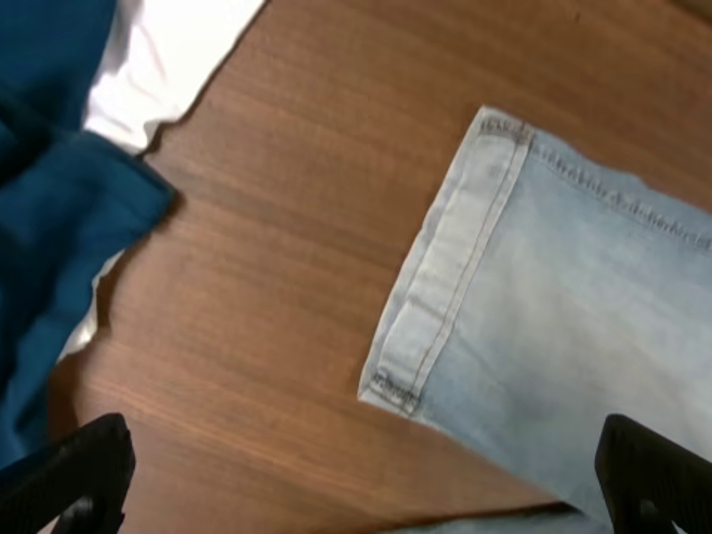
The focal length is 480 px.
How far is point (577, 25) from me, looking through this camera, in mm?
307
What is the distance between the camera and point (386, 441), in mm?
303
Find the depth of point (51, 448). Answer in mm.
76
Which lies at a shorter distance from the camera: point (49, 341) or point (374, 405)?
point (49, 341)
